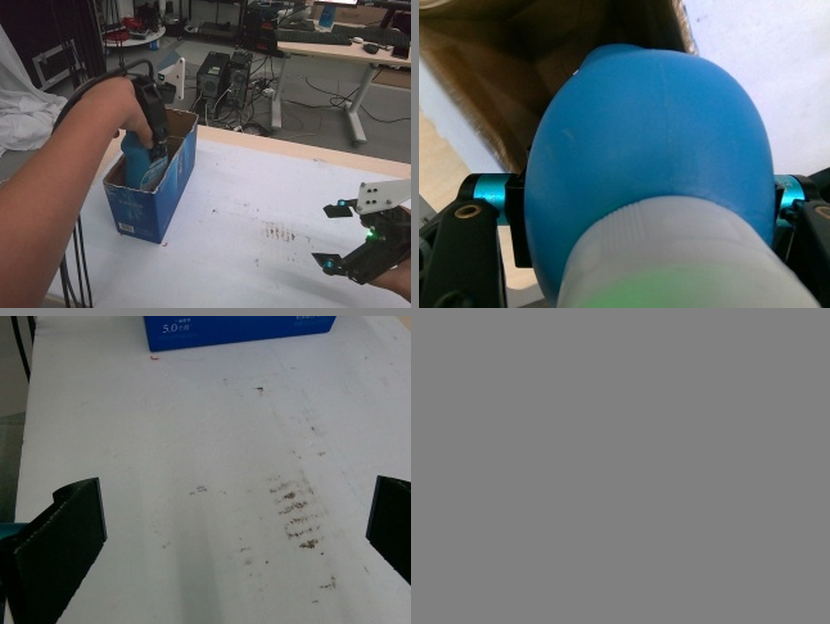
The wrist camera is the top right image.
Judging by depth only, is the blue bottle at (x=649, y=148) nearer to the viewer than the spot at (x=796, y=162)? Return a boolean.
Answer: true
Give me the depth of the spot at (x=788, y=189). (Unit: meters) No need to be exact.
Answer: around 0.10 meters
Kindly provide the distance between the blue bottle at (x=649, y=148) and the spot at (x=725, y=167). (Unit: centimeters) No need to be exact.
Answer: around 2 centimeters
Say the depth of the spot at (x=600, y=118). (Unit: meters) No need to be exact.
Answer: around 0.08 meters
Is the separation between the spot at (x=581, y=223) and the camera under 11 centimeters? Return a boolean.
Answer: true
